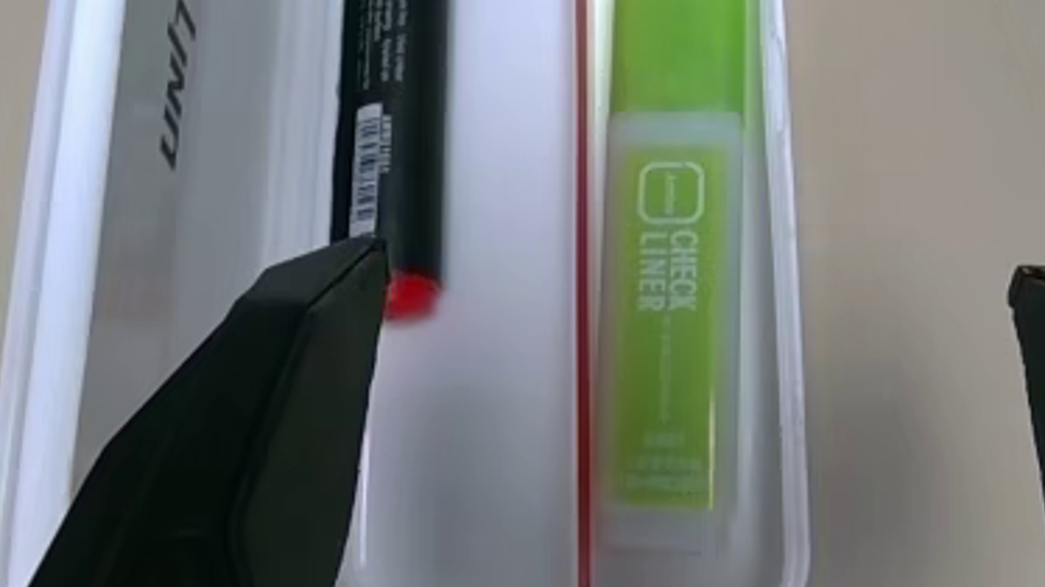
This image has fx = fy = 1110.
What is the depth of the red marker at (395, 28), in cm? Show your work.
Real span ~ 1.9 cm
Endpoints: (350, 27), (445, 30)
Apparent span = sqrt((445 - 350)**2 + (30 - 27)**2) = 95 px
Depth = focal length * real span / apparent span = 1110 * 1.9 / 95 = 22.2 cm
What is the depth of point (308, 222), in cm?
20.9
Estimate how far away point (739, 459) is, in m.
0.20
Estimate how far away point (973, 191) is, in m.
0.20
